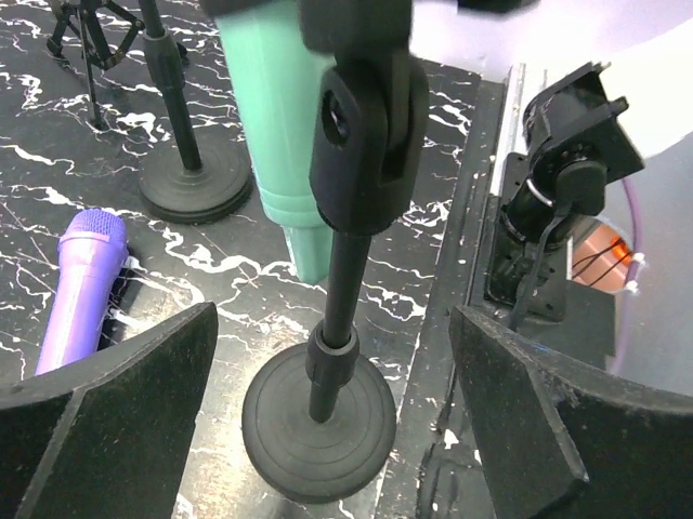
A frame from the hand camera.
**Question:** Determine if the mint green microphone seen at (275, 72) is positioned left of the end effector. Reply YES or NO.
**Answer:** YES

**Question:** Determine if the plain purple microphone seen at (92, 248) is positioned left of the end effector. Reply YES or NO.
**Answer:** YES

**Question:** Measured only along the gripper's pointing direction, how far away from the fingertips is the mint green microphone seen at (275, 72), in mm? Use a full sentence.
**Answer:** In the gripper's forward direction, the gap from the tips to the mint green microphone seen at (275, 72) measures 17 millimeters.

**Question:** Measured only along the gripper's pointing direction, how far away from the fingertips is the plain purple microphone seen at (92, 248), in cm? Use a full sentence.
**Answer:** Moving straight along its axis, the tool tip reaches the level of the plain purple microphone seen at (92, 248) after 13.1 centimeters.

